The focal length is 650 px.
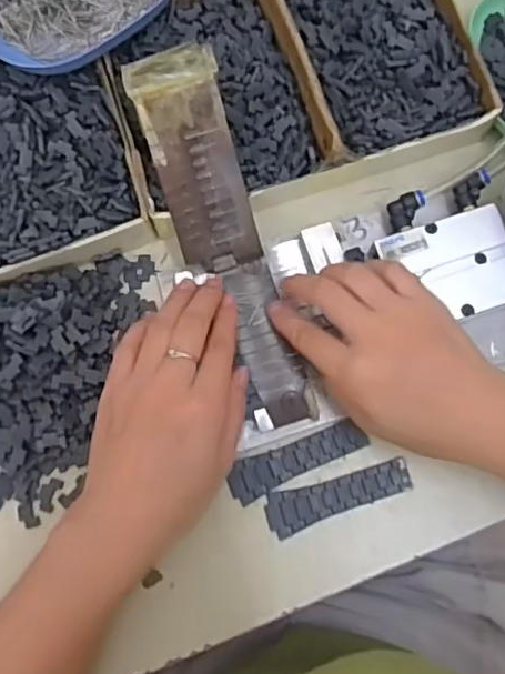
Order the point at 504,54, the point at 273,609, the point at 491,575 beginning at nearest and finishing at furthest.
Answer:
1. the point at 273,609
2. the point at 504,54
3. the point at 491,575

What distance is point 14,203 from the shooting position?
1.317ft

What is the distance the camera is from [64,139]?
0.413 meters

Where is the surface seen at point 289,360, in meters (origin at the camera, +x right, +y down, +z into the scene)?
(0.022, 0.011, 0.404)

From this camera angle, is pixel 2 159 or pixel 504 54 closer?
pixel 2 159

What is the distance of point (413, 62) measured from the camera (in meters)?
0.413

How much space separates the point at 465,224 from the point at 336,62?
0.141 meters

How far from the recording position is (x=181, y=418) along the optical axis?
0.354m

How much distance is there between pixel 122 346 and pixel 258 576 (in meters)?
0.149

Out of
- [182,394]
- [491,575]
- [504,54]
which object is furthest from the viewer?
[491,575]

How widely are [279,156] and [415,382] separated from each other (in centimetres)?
16.7

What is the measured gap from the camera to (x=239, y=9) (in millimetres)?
424

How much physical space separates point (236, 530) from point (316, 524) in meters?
0.046

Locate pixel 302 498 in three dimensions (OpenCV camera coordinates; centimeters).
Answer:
(2.9, 8.9, 40.7)

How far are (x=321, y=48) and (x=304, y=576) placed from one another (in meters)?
0.327

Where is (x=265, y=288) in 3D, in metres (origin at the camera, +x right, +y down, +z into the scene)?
(0.008, -0.032, 0.409)

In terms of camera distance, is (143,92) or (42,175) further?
(42,175)

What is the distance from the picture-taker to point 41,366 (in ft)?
1.301

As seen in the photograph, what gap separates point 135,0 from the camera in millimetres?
411

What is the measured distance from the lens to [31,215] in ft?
1.325

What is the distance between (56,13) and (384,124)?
0.234 meters

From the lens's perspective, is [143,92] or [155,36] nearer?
[143,92]

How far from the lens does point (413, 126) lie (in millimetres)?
417
